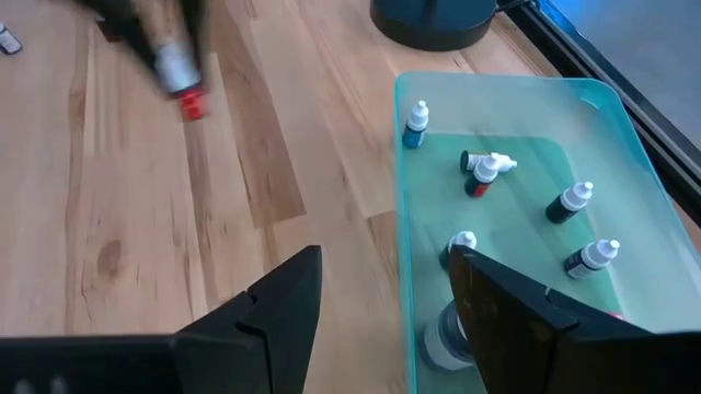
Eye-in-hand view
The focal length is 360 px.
Give the horizontal offset in the image from the fingertips to the bottle located at (593, 257).
1: right 16 centimetres
2: left 16 centimetres
Answer:
1
If we only count the gripper's forward direction, how far is the bottle located at (593, 257) from the fingertips?
1: 13 centimetres
2: 3 centimetres
3: 26 centimetres
4: 6 centimetres
Answer:
1
